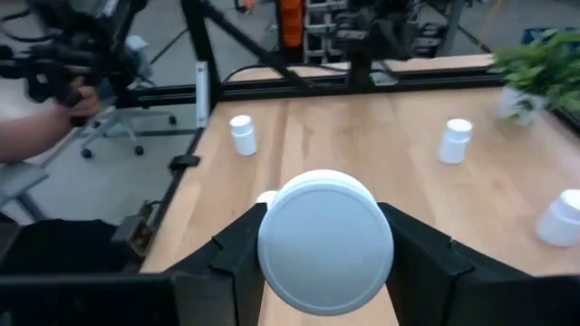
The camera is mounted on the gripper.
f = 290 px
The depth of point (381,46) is forty-five centimetres.
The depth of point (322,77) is seventy-five centimetres.
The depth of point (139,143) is two hundred five centimetres.
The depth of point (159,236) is forty-four centimetres.
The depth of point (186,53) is three hundred sixteen centimetres.
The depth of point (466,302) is six centimetres.
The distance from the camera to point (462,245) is seven centimetres.
